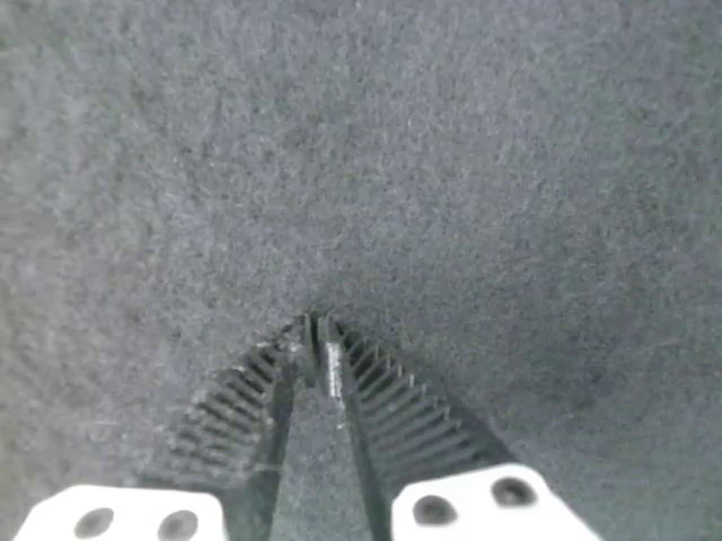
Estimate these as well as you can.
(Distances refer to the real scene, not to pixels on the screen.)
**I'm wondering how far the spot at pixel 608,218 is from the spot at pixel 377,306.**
54 mm

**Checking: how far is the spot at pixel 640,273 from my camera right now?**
117 mm

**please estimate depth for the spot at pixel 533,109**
105 mm

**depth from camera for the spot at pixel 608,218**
113 mm

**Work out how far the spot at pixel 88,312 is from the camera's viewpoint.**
115 mm

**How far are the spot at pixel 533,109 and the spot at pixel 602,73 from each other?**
15 mm

